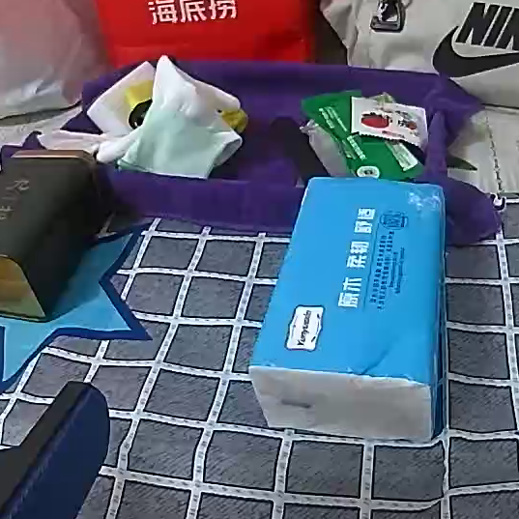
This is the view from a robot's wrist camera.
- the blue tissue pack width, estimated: 3.5 in
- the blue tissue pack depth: 11.0 in
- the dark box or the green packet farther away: the green packet
